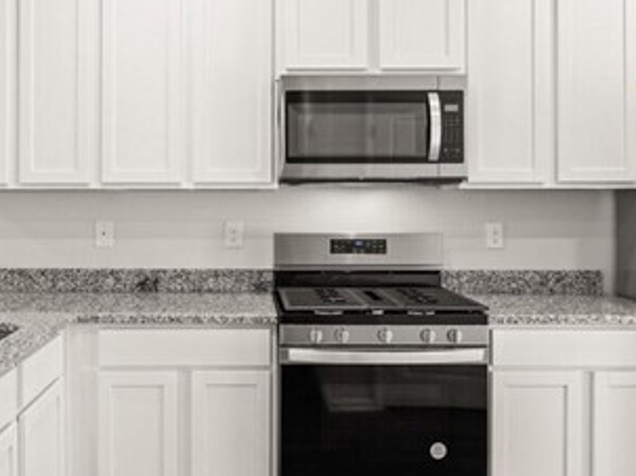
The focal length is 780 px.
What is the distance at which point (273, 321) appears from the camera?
2866 millimetres

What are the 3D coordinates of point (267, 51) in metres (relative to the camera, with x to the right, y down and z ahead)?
(-0.21, -0.76, 3.12)

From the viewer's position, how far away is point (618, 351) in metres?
3.02

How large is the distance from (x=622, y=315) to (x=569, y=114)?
83 centimetres

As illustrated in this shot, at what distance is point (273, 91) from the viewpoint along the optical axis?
3.13 m

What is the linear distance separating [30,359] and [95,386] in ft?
1.83

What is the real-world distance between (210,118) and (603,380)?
5.93 feet

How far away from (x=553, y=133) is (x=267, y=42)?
1.23 metres

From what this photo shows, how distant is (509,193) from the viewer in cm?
360

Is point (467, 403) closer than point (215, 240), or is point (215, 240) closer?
point (467, 403)

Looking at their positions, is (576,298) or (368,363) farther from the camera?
(576,298)

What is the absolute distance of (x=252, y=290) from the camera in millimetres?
3499

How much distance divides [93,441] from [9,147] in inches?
47.7

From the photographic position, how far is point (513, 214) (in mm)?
3617

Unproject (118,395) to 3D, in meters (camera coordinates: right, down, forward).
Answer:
(-0.74, 0.58, 2.84)

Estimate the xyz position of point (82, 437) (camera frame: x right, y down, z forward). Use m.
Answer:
(-0.87, 0.74, 2.84)

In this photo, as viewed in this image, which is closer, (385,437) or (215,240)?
(385,437)

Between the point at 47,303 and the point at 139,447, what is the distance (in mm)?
707

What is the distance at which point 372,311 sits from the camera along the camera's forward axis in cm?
285

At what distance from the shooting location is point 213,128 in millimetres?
3121

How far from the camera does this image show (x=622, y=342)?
3023 mm
